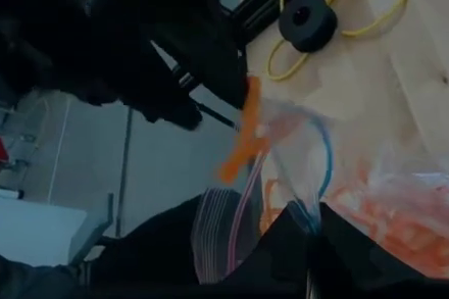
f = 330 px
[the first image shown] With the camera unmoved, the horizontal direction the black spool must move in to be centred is left.
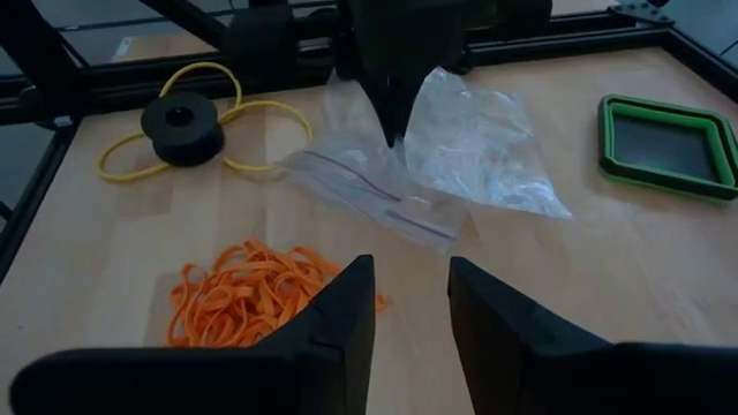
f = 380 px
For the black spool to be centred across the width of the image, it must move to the right.
